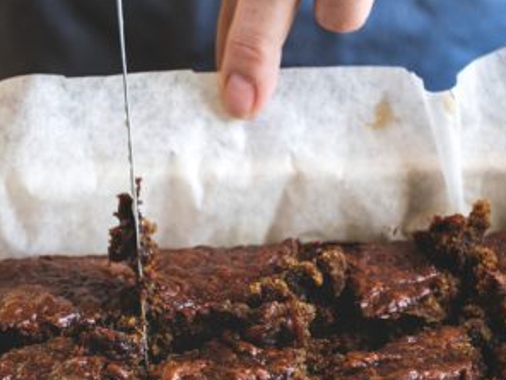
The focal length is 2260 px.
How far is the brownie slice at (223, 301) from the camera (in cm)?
70.6
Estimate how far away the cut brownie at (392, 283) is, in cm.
71.6
